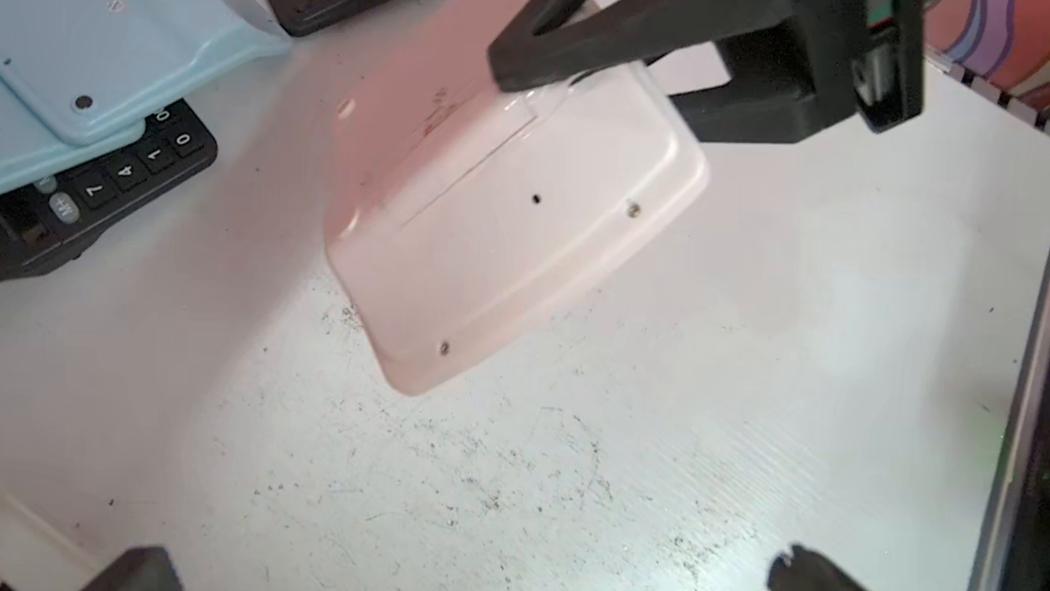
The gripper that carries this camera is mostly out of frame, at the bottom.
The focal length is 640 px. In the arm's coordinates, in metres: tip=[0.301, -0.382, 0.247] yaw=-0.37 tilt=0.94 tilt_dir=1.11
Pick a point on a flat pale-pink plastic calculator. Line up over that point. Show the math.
Flat pale-pink plastic calculator: pixel (498, 218)
Going straight down, the gripper lands at: (410, 575)
Gap right in the picture ≈ 0.016 m
Gap up in the picture ≈ 0.087 m
Picture right, in the arm's axes = (cos(yaw), sin(yaw)) = (cos(-0.37), sin(-0.37)) = (0.932, -0.362)
Picture up, in the arm's axes = (-sin(yaw), cos(yaw)) = (0.362, 0.932)
Move = gap right · picture right + gap up · picture up = 0.016 · (0.932, -0.362) + 0.087 · (0.362, 0.932) = (0.046, 0.075) m
Target = tip + move = (0.301, -0.382) + (0.046, 0.075) = (0.347, -0.307) m
Length of the move = √(0.046² + 0.075²) = 0.088 m
Lined up before moving (within 0.02 m)? 0.088 ≥ 0.02, so no
